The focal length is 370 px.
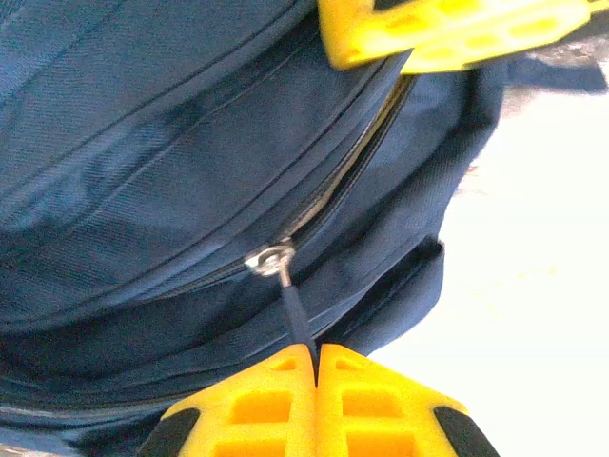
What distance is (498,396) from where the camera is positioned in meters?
0.20

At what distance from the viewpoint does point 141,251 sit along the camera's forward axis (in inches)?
4.42

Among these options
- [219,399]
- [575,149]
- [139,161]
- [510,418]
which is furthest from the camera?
[575,149]

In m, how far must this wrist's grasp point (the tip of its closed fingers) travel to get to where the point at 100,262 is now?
0.07

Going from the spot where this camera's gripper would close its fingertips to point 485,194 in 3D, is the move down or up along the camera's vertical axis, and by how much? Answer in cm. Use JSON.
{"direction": "up", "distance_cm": 5.7}

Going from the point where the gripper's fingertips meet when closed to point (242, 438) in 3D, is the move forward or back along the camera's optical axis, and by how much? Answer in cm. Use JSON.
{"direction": "back", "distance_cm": 3.5}

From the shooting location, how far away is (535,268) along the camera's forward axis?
9.12 inches

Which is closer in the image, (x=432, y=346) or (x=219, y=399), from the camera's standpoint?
(x=219, y=399)

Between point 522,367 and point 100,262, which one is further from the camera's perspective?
point 522,367

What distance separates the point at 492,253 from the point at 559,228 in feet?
0.18

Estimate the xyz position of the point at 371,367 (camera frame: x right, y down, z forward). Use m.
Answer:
(0.015, 0.029, 0.078)

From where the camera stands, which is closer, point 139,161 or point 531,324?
point 139,161

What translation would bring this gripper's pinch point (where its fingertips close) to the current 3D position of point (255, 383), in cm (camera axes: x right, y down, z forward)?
(-1.1, -0.4, -2.1)

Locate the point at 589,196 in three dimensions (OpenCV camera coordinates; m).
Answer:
(0.199, -0.022, 0.255)

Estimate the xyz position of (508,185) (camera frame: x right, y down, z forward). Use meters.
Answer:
(0.138, -0.029, 0.247)

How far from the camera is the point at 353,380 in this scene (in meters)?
0.07

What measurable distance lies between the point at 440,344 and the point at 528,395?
0.187ft

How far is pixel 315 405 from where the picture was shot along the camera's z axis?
0.07 metres

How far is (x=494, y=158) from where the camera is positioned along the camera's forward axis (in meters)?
0.25

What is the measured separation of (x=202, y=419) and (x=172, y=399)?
7.7 cm

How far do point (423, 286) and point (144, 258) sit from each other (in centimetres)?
13.1

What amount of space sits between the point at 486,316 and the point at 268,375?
0.18 m

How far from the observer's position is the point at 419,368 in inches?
7.99

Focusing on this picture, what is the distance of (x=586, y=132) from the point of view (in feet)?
0.89

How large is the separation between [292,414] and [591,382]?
23.6 centimetres

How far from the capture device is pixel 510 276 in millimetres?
228

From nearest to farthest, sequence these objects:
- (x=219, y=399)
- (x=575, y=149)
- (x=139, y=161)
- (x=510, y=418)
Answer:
(x=219, y=399)
(x=139, y=161)
(x=510, y=418)
(x=575, y=149)
